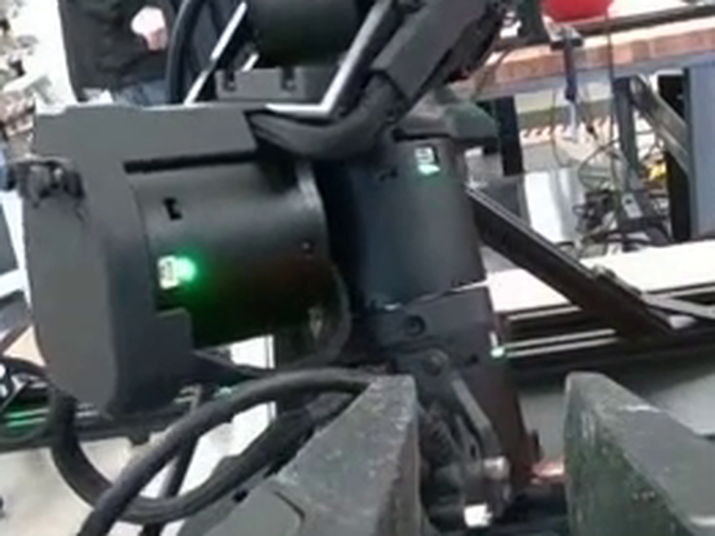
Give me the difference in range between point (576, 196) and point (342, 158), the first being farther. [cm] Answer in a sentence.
From the viewpoint, point (576, 196) is farther than point (342, 158) by approximately 239.9 cm.

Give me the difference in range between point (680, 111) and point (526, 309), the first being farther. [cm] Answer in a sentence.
From the viewpoint, point (680, 111) is farther than point (526, 309) by approximately 134.3 cm.

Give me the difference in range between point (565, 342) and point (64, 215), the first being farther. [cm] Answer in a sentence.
From the viewpoint, point (565, 342) is farther than point (64, 215) by approximately 34.3 cm.

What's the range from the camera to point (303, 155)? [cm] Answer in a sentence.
Measured from the camera, point (303, 155) is 22.8 cm away.

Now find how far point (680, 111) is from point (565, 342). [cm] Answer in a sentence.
In the real scene, point (565, 342) and point (680, 111) are separated by 154.3 cm, point to point.

